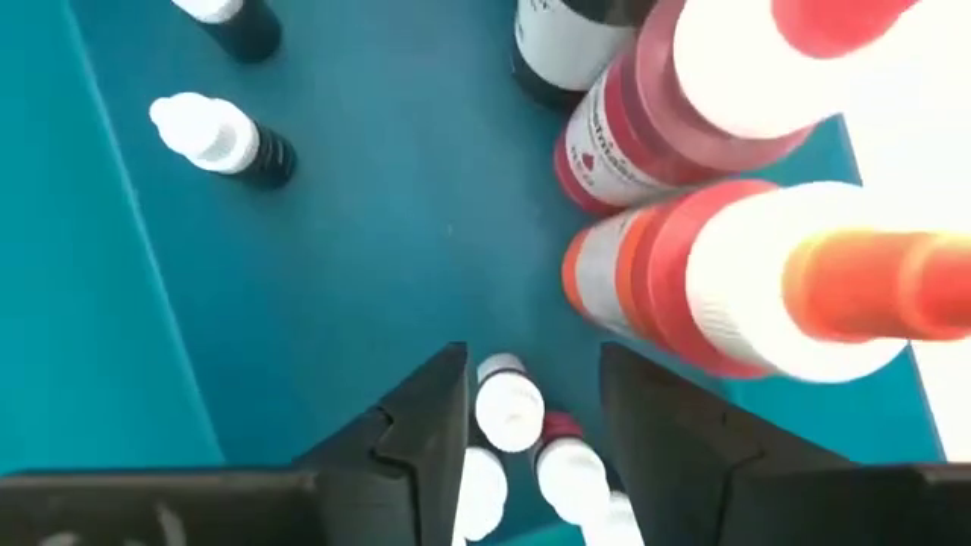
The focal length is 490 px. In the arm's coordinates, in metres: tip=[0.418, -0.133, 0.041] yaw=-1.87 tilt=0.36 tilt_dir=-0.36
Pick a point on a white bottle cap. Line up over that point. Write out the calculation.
White bottle cap: pixel (509, 408)
Where the gripper would land: (516, 332)
Gap right in the picture ≈ -0.004 m
Gap up in the picture ≈ -0.013 m
Picture right, in the arm's axes = (cos(yaw), sin(yaw)) = (cos(-1.87), sin(-1.87)) = (-0.295, -0.956)
Picture up, in the arm's axes = (-sin(yaw), cos(yaw)) = (0.956, -0.295)
Move = gap right × picture right + gap up × picture up = -0.004 × (-0.295, -0.956) + (-0.013) × (0.956, -0.295) = (-0.011, 0.008) m
New position = tip + move = (0.418, -0.133) + (-0.011, 0.008) = (0.407, -0.125) m
Length of the move = √((-0.011)² + 0.008²) = 0.014 m
Already lined up (within 0.02 m)? 0.014 < 0.02, so yes
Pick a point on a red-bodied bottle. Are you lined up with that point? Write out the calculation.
Red-bodied bottle: pixel (653, 128)
Where the gripper would land: (516, 332)
Gap right in the picture ≈ 0.018 m
Gap up in the picture ≈ 0.044 m
Picture right, in the arm's axes = (cos(yaw), sin(yaw)) = (cos(-1.87), sin(-1.87)) = (-0.295, -0.956)
Picture up, in the arm's axes = (-sin(yaw), cos(yaw)) = (0.956, -0.295)
Move = gap right × picture right + gap up × picture up = 0.018 × (-0.295, -0.956) + 0.044 × (0.956, -0.295) = (0.037, -0.030) m
New position = tip + move = (0.418, -0.133) + (0.037, -0.030) = (0.455, -0.163) m
Length of the move = √(0.037² + (-0.030)²) = 0.048 m
Lined up (within 0.02 m)? 0.048 ≥ 0.02, so no
